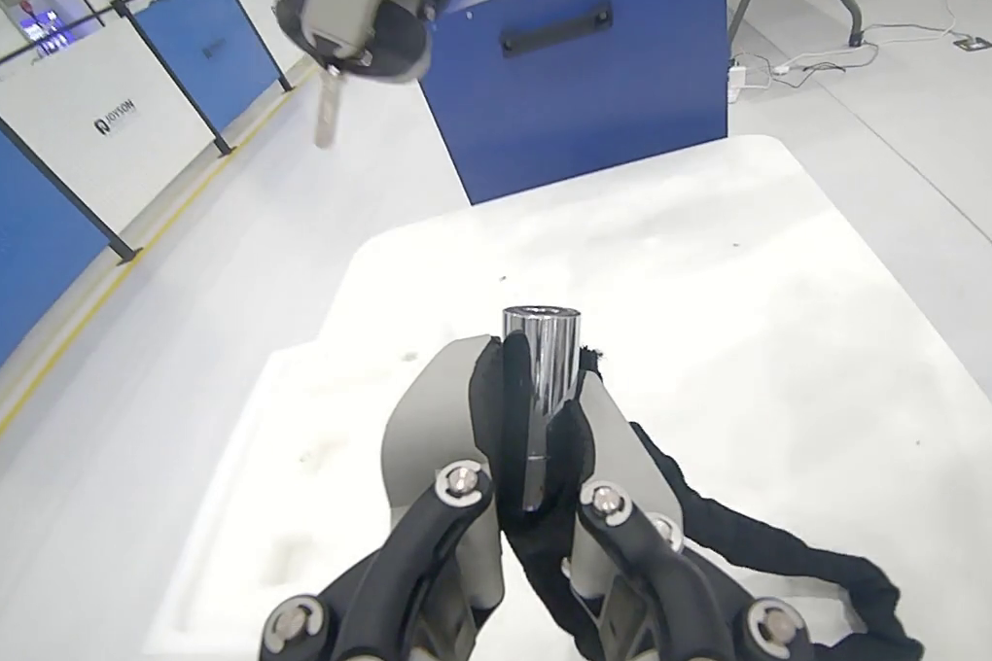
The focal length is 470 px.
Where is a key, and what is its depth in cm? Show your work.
Pixel: (329, 110)
Edge pixels: (324, 148), (333, 65)
Size in pixels = sqrt((333 - 324)**2 + (148 - 65)**2) = 83 px
Actual size ~ 3.1 cm
Depth = focal length * actual size / size in pixels = 470 * 3.1 / 83 = 17.6 cm
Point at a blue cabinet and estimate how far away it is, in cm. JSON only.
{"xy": [575, 57], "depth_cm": 58.2}
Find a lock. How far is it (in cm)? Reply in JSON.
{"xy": [542, 352], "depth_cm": 11.1}
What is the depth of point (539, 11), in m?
0.551
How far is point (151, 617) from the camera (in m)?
1.109
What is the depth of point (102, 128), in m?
2.709
